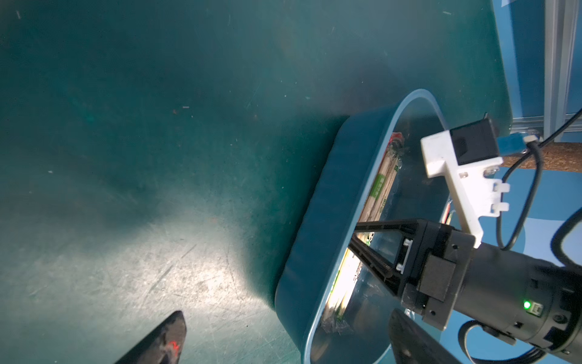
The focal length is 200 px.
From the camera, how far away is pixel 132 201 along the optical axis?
12.2 cm

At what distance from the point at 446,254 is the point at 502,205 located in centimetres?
6.0

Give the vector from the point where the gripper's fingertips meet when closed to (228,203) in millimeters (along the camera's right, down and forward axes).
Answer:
(-46, -40, 60)

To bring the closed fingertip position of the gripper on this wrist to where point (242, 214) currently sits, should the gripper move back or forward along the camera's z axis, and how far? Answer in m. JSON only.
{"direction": "forward", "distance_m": 0.069}

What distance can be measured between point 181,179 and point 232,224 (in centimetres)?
5.0

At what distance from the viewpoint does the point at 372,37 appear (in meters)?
0.20

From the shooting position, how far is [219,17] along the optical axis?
12.8 centimetres

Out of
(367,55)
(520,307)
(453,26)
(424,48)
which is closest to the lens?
(520,307)

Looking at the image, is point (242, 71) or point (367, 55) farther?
point (367, 55)

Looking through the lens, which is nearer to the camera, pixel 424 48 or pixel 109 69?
pixel 109 69

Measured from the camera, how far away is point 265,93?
0.507 ft

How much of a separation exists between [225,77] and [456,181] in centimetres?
18.0

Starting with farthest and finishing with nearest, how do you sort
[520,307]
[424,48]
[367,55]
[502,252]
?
[424,48], [367,55], [502,252], [520,307]

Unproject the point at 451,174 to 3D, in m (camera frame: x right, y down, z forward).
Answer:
(0.123, -0.010, 0.153)

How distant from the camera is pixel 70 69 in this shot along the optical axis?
9.7cm

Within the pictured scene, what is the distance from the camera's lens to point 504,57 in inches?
16.88

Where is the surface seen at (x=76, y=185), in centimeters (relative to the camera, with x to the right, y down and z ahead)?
(-11.1, -0.2, 10.7)

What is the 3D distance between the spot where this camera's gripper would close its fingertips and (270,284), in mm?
109

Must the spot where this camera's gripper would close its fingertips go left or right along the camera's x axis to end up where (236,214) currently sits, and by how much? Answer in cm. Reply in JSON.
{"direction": "left", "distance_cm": 4.1}

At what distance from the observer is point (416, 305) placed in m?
0.15

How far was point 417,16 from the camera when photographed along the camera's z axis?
9.39 inches

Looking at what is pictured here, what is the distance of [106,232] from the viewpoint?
0.12m

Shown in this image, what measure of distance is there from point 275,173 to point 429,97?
0.14 metres

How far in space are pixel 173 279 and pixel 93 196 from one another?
70 mm

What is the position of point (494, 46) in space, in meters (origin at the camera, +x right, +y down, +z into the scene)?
(0.396, -0.255, 0.389)

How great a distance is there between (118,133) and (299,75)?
0.13m

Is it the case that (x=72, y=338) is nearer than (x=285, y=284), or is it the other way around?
(x=72, y=338)
